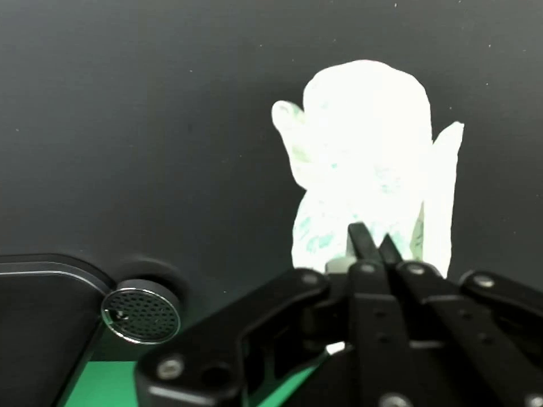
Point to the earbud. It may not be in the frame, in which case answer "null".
null
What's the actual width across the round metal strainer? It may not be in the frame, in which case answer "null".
0.094 m
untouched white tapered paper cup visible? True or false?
false
